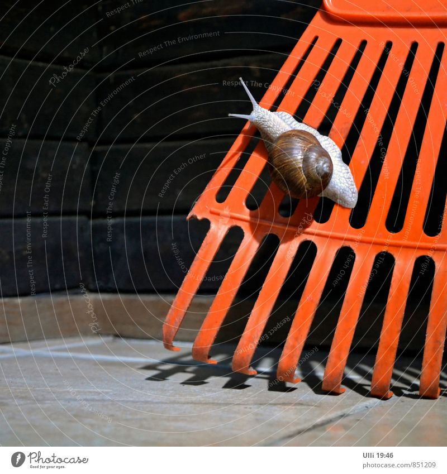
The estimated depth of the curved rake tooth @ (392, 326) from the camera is 0.533 m.
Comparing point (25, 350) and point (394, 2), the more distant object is point (25, 350).
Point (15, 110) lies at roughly 0.647 m from the camera.
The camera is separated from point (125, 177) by 0.700 m.
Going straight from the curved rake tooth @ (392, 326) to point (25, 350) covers 0.266 m.
